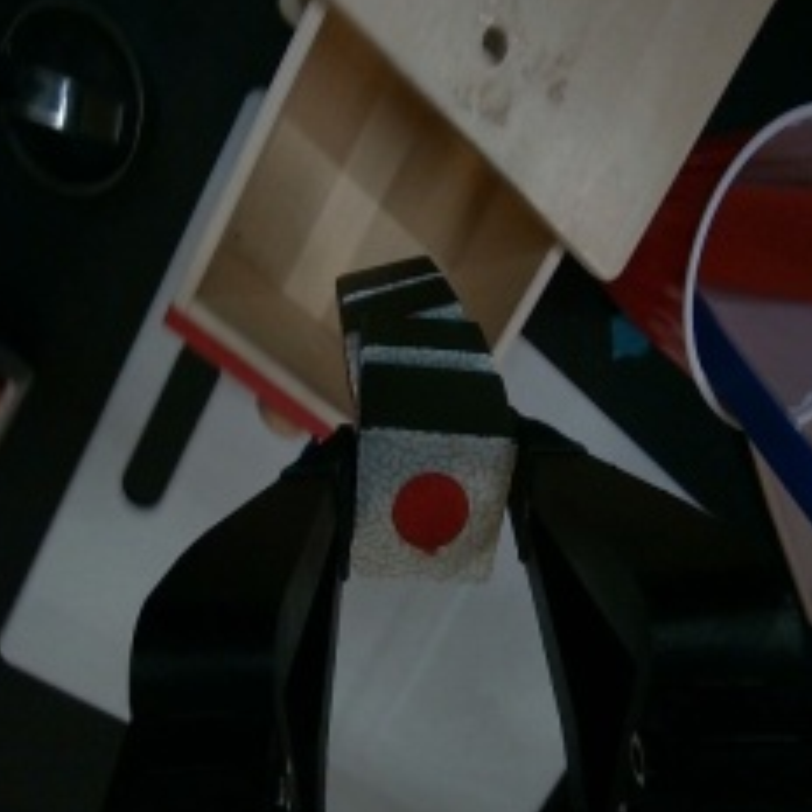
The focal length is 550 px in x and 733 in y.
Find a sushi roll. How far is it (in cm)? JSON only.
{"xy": [432, 491], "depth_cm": 12.0}
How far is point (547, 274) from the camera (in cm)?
22.6
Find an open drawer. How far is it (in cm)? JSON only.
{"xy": [365, 197], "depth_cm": 29.6}
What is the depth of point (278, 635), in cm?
7.1
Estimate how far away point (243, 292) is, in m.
0.261
